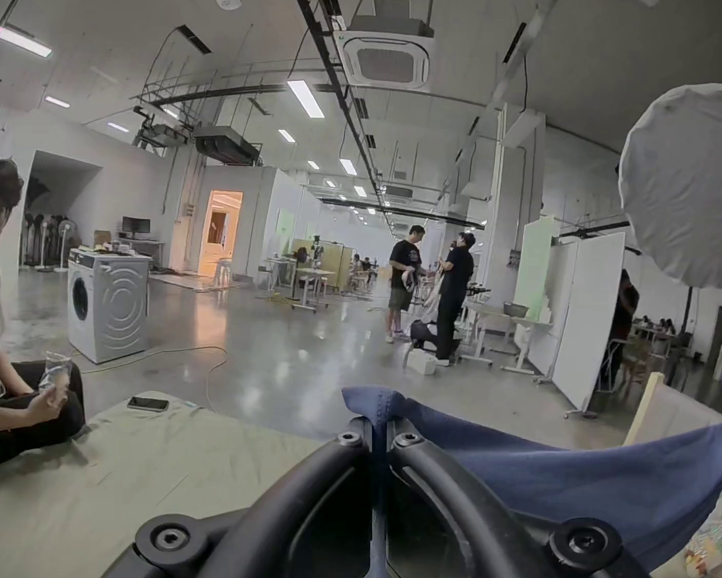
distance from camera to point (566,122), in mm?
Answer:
around 4873 millimeters
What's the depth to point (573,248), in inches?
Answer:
around 116.4 inches
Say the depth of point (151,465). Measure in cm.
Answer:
around 57.8 centimeters
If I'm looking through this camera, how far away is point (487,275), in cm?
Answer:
around 550.5 centimeters
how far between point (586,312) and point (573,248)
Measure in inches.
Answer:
around 37.3 inches
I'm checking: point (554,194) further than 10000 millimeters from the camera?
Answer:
no
